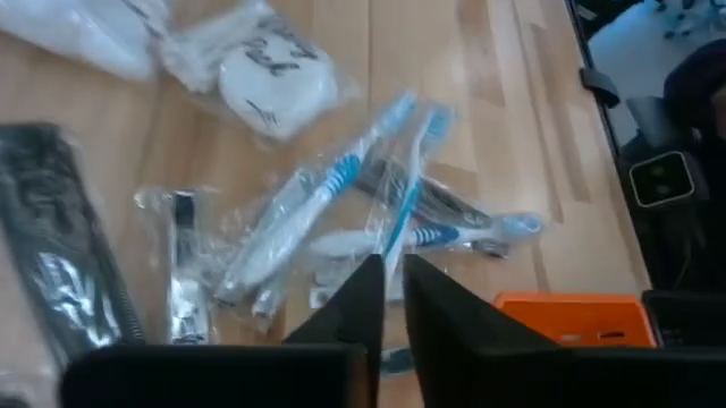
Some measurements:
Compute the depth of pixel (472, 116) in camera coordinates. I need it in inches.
Roughly 11.8 in.
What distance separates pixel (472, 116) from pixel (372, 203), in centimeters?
I get 13.3 cm.
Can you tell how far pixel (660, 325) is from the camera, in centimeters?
About 28.7 cm.
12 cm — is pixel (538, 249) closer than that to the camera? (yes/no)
No
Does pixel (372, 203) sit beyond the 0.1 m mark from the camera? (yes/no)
Yes
